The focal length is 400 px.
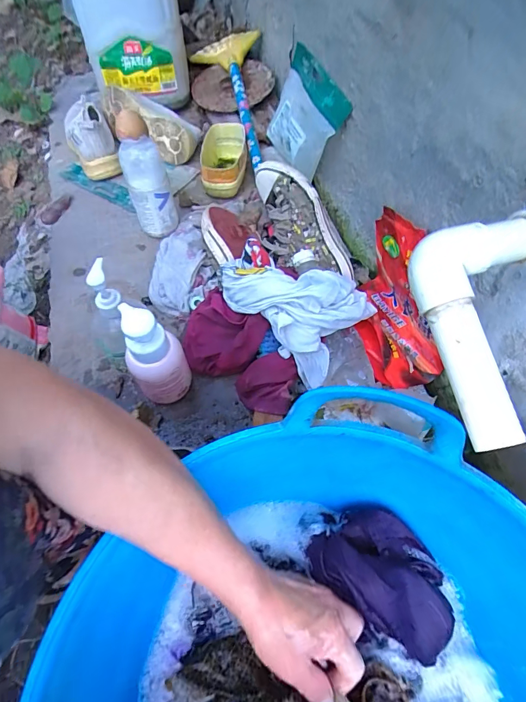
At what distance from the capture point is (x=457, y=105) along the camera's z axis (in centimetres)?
41.5

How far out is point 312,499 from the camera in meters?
0.411

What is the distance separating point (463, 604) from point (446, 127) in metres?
0.489

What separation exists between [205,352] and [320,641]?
358 mm

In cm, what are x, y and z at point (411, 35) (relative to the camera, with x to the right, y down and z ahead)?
(17.3, -36.8, 46.1)

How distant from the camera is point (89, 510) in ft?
0.769

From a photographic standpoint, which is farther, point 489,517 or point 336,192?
point 336,192

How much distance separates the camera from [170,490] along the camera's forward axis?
0.824 ft

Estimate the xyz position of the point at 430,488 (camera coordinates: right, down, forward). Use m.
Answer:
(0.147, 0.121, 0.348)

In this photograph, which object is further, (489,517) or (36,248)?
(36,248)

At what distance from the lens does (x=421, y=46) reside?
44.6 cm

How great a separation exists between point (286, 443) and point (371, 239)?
0.424 metres

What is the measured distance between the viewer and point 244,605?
10.95 inches

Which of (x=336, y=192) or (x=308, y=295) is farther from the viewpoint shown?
(x=336, y=192)

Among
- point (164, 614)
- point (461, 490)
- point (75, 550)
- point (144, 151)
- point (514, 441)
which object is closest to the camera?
point (514, 441)

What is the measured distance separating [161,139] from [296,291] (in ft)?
1.694

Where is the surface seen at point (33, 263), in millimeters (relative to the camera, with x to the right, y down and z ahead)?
(-441, -168, 760)

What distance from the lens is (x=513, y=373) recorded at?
0.414 metres

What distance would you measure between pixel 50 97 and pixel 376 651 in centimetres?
133.3

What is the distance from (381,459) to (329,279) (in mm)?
248

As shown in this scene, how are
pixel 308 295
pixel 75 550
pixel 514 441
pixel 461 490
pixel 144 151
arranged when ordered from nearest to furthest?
1. pixel 514 441
2. pixel 75 550
3. pixel 461 490
4. pixel 308 295
5. pixel 144 151

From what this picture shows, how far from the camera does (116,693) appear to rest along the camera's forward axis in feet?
1.018

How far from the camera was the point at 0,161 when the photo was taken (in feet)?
3.081
